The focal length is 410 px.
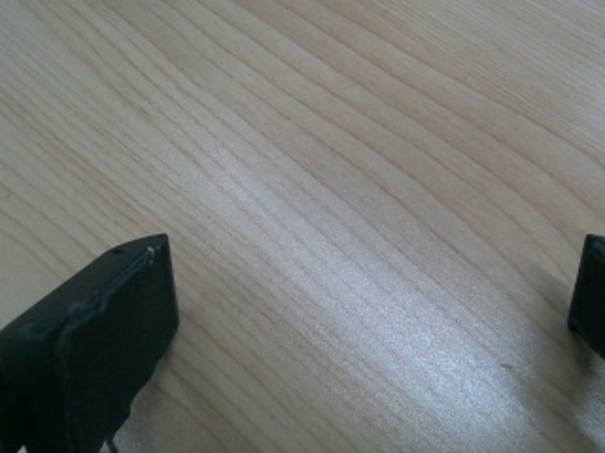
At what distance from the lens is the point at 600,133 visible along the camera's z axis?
0.12 metres

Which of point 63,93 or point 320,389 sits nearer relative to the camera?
point 320,389

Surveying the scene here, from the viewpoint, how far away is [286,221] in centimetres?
11.0

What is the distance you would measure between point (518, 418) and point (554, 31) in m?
0.13

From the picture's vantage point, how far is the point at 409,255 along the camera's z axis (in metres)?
0.10

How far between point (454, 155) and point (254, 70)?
70mm

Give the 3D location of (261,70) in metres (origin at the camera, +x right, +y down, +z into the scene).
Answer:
(-0.013, -0.051, 0.136)

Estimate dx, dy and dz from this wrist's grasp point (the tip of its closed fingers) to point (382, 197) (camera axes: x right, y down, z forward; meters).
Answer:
(0.004, -0.014, 0.000)

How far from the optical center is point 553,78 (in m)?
0.13

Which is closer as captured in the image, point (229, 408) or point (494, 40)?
point (229, 408)

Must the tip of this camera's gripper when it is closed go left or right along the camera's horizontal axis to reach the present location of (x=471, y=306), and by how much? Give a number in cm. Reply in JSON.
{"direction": "right", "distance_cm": 2.3}

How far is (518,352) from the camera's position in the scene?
0.297 feet

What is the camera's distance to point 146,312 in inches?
2.97

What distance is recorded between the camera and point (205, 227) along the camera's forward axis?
0.366ft

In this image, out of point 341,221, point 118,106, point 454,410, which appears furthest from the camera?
point 118,106

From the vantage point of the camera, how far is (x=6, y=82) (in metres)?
0.14

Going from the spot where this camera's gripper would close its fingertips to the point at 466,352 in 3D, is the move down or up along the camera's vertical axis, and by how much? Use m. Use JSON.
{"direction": "down", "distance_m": 0.023}

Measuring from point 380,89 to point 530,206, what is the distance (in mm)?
58

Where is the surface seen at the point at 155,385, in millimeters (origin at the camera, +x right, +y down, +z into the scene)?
(-33, 36, 95)

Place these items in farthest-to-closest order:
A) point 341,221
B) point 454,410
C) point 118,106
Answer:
point 118,106, point 341,221, point 454,410

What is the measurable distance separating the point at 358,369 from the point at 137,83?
0.11 m

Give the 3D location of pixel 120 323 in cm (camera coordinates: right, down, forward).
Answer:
(-2.9, 1.6, 6.8)

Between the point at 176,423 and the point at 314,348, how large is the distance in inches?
1.32

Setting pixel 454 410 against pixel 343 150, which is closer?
pixel 454 410

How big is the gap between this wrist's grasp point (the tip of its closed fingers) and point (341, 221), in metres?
0.01

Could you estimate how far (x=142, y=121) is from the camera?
0.13m

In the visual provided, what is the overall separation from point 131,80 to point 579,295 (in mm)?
141
